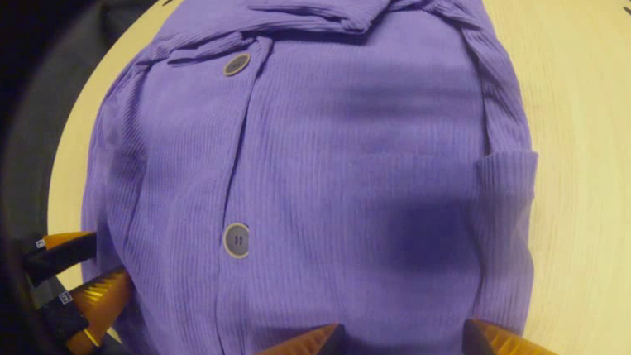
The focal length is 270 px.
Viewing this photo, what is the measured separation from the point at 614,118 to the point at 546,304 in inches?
6.61

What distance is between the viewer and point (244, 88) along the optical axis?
160mm

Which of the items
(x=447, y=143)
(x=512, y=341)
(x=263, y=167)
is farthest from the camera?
(x=263, y=167)

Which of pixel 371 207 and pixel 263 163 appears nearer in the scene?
pixel 371 207

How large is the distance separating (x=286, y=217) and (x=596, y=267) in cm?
18.7

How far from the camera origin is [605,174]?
9.1 cm

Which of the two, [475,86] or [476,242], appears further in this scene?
[475,86]

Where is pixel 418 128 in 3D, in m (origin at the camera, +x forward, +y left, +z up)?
(0.128, -0.052, 0.030)

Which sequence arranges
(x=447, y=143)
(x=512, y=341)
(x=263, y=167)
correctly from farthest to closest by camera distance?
(x=263, y=167)
(x=447, y=143)
(x=512, y=341)

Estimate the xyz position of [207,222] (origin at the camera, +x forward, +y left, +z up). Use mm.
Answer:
(144, 64, -26)

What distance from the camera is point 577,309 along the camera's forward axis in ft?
0.253

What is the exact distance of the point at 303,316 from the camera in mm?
120

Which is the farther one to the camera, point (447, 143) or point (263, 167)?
point (263, 167)

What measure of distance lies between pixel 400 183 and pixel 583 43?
24.3 centimetres

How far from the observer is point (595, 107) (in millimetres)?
103

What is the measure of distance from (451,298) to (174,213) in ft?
0.546

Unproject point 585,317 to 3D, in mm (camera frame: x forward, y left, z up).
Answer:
(73, -154, -94)

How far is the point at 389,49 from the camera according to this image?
15.1 cm

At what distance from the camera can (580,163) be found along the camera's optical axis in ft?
0.327

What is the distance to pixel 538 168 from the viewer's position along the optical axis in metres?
0.109

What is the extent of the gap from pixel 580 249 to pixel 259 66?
0.783 ft

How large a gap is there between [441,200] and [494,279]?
5.2 centimetres

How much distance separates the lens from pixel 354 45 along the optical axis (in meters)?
0.156
